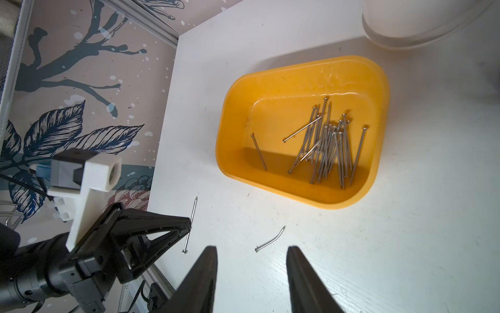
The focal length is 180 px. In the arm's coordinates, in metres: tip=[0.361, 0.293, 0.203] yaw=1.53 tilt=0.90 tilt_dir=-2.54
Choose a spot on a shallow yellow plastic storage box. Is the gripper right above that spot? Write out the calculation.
Shallow yellow plastic storage box: at (271, 98)
Where the gripper would land: (335, 219)
Gap right in the image ≈ -0.091 m
Gap up in the image ≈ 0.195 m
Image right, in the arm's axes = (cos(yaw), sin(yaw)) = (cos(1.53), sin(1.53)) = (0.041, 0.999)
Image up, in the arm's axes = (-sin(yaw), cos(yaw)) = (-0.999, 0.041)
Move = gap right × image right + gap up × image up = -0.091 × (0.041, 0.999) + 0.195 × (-0.999, 0.041) = (-0.199, -0.083) m
Target = tip + move = (0.361, 0.293) + (-0.199, -0.083) = (0.162, 0.210) m
Length of the move = √((-0.199)² + (-0.083)²) = 0.216 m
Lined up (within 0.02 m)? 0.216 ≥ 0.02, so no
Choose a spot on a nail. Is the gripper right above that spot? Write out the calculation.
Nail: at (252, 136)
Where the gripper would land: (335, 219)
Gap right in the image ≈ -0.138 m
Gap up in the image ≈ 0.136 m
Image right, in the arm's axes = (cos(yaw), sin(yaw)) = (cos(1.53), sin(1.53)) = (0.041, 0.999)
Image up, in the arm's axes = (-sin(yaw), cos(yaw)) = (-0.999, 0.041)
Move = gap right × image right + gap up × image up = -0.138 × (0.041, 0.999) + 0.136 × (-0.999, 0.041) = (-0.142, -0.132) m
Target = tip + move = (0.361, 0.293) + (-0.142, -0.132) = (0.219, 0.161) m
Length of the move = √((-0.142)² + (-0.132)²) = 0.194 m
Lined up (within 0.02 m)? 0.194 ≥ 0.02, so no
